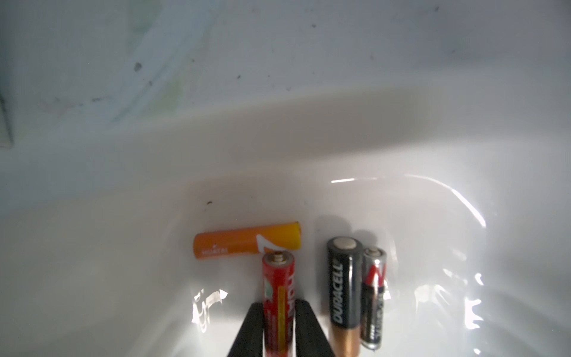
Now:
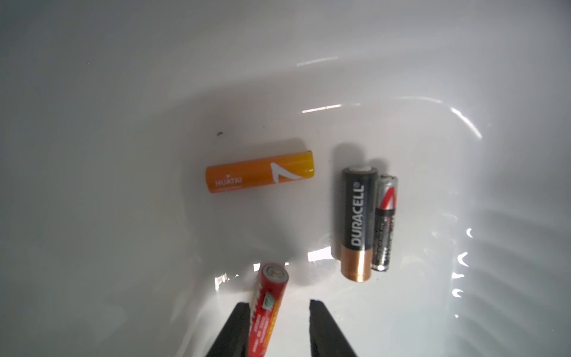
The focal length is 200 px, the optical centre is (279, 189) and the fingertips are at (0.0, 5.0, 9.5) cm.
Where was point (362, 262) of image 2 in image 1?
[349, 340]
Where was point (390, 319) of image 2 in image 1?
out of view
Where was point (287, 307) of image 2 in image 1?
out of view
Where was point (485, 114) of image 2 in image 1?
[488, 201]
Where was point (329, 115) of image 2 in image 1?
[319, 190]
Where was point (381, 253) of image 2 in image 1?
[369, 331]
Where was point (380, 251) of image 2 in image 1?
[368, 328]
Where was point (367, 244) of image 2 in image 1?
[351, 323]
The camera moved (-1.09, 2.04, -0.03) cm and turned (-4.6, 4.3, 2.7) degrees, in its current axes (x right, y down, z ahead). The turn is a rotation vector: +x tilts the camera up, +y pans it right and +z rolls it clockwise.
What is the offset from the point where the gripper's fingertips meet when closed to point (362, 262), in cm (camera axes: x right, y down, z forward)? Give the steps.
Same point in image 1: (349, 340)
Lens distortion: small, but non-square pixels can throw off triangulation
Depth ~ 9.0 cm
Right of the camera ~ 3.7 cm
Down from the camera ~ 3.1 cm
Offset = (right, down, depth) - fingertips = (3.7, 3.1, 9.0) - (0.0, 5.0, 9.5) = (3.7, -1.9, -0.5) cm
Between the fingers? no
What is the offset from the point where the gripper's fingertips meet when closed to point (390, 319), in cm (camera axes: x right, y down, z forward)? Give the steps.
Same point in image 1: out of view, so can't triangulate
Depth ~ 11.4 cm
Right of the camera ~ 6.3 cm
Down from the camera ~ 6.9 cm
Offset = (right, down, depth) - fingertips = (6.3, 6.9, 11.4) - (0.0, 5.0, 9.5) = (6.3, 1.9, 1.9) cm
Between the fingers? no
